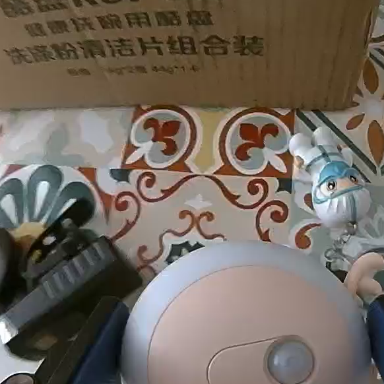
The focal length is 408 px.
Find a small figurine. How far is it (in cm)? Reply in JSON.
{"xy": [334, 182], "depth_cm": 17.6}
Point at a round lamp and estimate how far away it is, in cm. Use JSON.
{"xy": [246, 358], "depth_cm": 9.3}
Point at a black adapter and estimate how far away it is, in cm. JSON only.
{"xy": [73, 288], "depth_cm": 15.8}
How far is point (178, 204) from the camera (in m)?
0.202
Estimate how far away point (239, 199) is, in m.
0.201
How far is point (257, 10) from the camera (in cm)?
14.9
